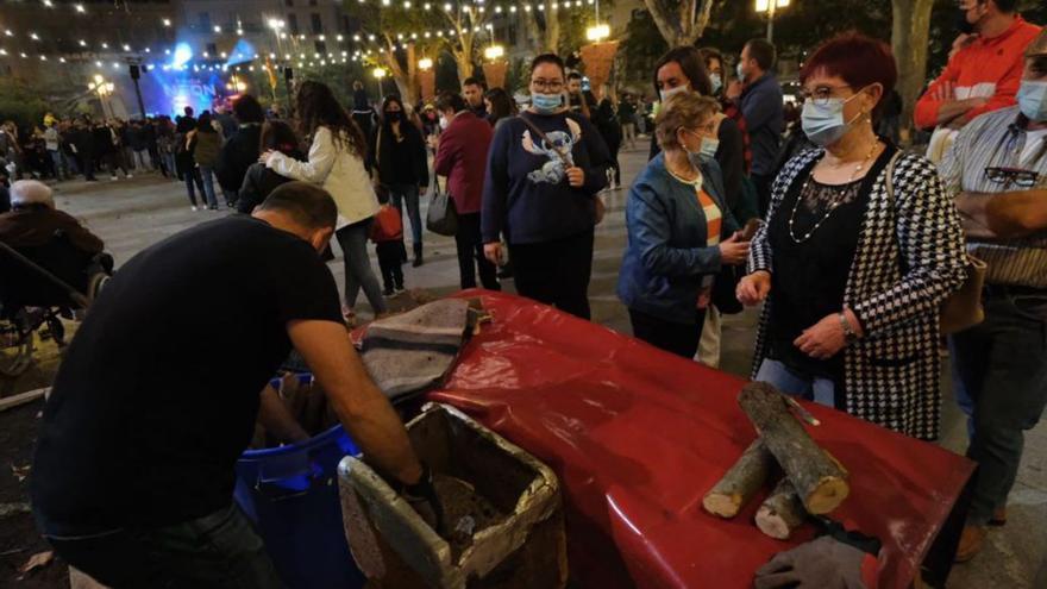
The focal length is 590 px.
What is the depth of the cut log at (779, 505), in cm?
135.8
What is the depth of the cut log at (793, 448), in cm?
140.3
